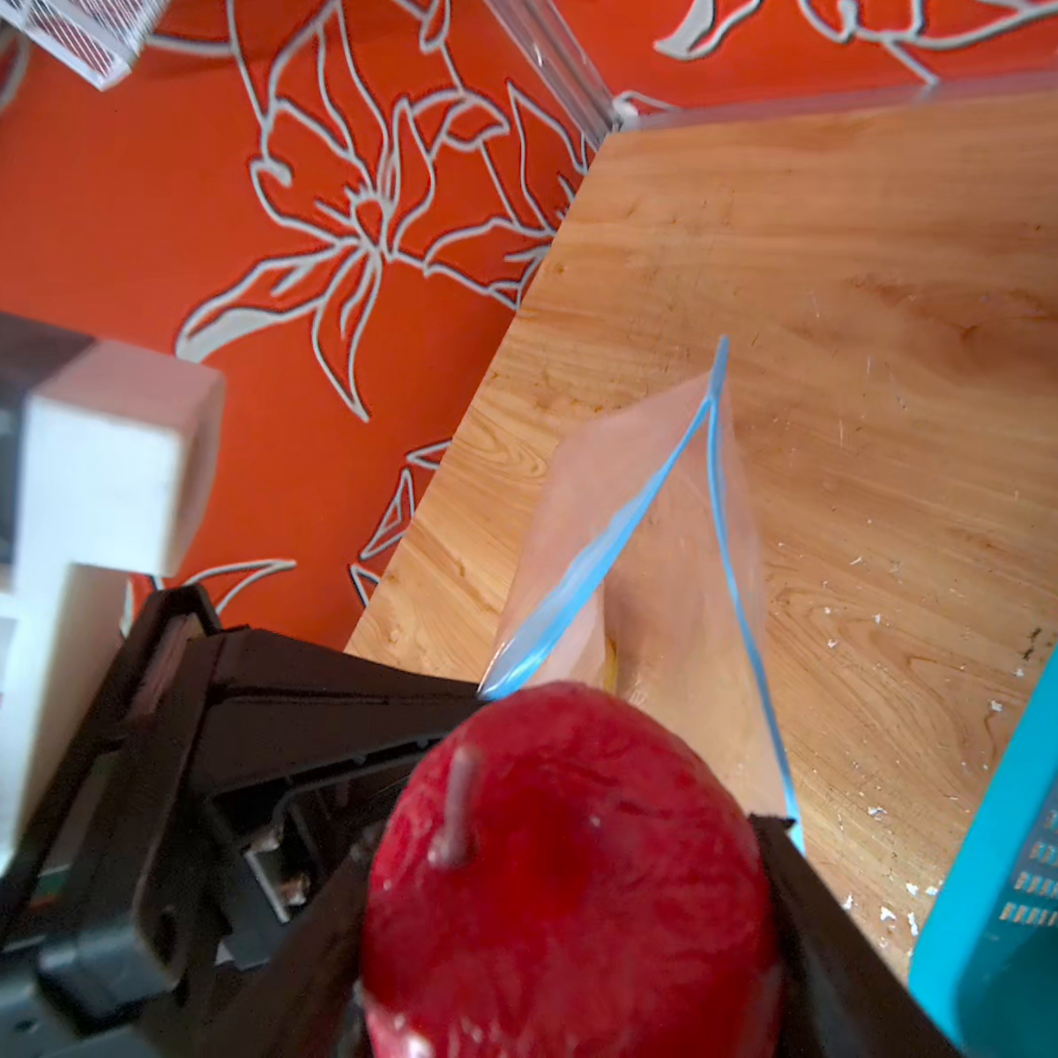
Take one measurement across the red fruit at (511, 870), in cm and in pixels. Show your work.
True size ≈ 5.1 cm
Edges: (373, 870), (763, 870)
Size in the image = 763 - 373 = 390 px
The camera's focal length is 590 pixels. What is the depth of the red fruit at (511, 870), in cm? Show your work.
Distance = focal length * true size / size in the image = 590 * 5.1 / 390 = 7.7 cm
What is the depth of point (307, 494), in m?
0.619
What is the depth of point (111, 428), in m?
0.090
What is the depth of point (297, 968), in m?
0.065
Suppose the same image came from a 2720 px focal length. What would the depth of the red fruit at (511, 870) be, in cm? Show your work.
Distance = focal length * true size / size in the image = 2720 * 5.1 / 390 = 35.6 cm
